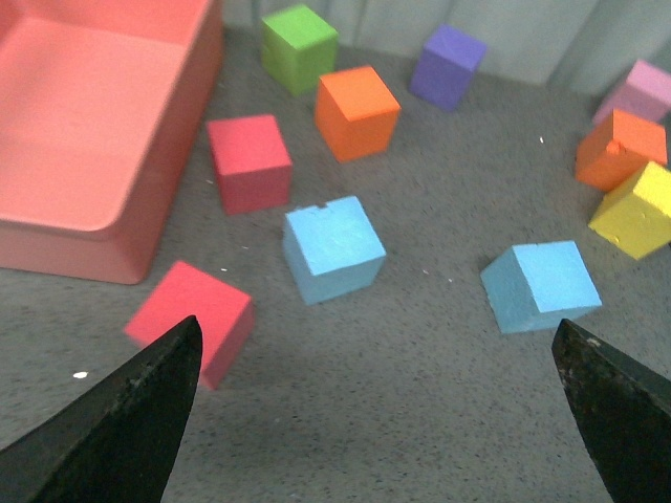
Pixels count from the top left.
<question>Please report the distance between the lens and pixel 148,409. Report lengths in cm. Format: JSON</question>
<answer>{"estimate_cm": 7.5}</answer>
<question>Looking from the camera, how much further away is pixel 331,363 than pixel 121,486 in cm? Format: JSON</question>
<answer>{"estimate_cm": 26.5}</answer>
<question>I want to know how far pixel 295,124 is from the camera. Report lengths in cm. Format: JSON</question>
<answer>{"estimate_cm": 45.9}</answer>
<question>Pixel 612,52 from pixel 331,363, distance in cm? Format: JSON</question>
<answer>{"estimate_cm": 52.7}</answer>
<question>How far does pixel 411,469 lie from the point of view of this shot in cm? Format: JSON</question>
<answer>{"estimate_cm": 30.6}</answer>
